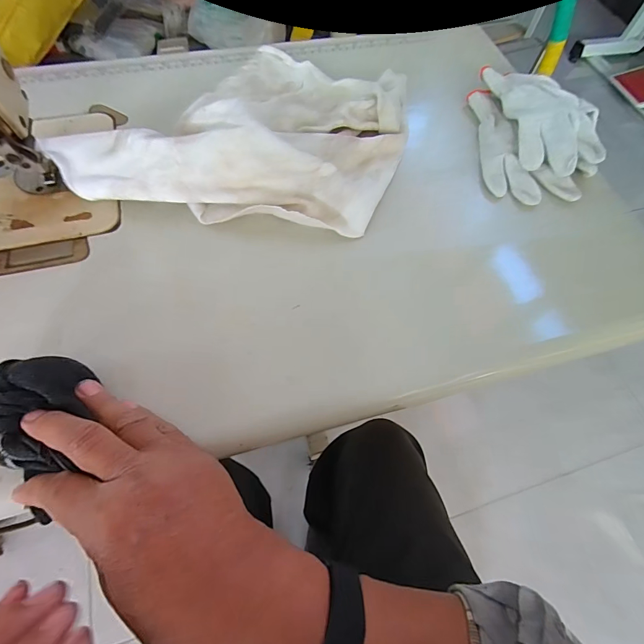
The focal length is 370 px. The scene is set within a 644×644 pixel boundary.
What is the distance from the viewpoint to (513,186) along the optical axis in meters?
0.400

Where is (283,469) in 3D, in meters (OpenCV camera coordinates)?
(-0.106, 0.405, 1.007)

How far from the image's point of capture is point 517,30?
1.605 m

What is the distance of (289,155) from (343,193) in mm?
62

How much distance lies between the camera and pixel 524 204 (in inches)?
15.51

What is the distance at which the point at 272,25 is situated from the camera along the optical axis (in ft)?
3.328

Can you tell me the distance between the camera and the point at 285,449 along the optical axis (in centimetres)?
103.1

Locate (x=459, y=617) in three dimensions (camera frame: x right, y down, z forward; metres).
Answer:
(0.089, 0.191, 0.237)

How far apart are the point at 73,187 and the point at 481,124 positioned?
1.496 feet

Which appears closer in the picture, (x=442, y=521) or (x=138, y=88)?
(x=138, y=88)

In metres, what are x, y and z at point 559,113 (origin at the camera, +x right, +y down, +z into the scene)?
(0.263, -0.231, 0.406)

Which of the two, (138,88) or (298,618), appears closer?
(298,618)

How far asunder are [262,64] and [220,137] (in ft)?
0.674

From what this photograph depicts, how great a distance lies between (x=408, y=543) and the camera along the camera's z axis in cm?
48.8

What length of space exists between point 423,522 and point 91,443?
1.487 ft

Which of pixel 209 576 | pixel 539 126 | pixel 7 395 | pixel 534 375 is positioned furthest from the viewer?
pixel 534 375

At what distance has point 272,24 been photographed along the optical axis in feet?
3.345

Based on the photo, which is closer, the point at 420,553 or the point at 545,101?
the point at 545,101

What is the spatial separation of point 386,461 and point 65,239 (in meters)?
0.488

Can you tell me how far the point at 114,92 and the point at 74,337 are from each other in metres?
0.327

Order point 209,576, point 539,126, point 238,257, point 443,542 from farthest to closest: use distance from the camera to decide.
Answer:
point 443,542 > point 539,126 > point 238,257 > point 209,576

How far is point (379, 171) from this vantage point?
386 mm

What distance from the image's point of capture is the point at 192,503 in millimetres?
210
